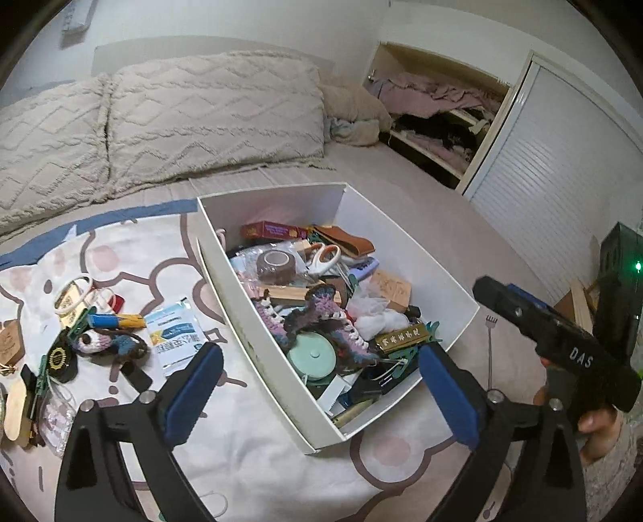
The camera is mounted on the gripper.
Report the depth value at pixel (116, 186).
Answer:
39.6 cm
What's the depth to pixel (448, 369)?
Answer:
8.3 cm
Is pixel (289, 396) farther from the camera than pixel (468, 170)?
Answer:
no
Distance of pixel (254, 90) from camera < 40 cm?
Answer:
no
How far is pixel (396, 327) from where the picture was taken?
Answer:
28.5 cm
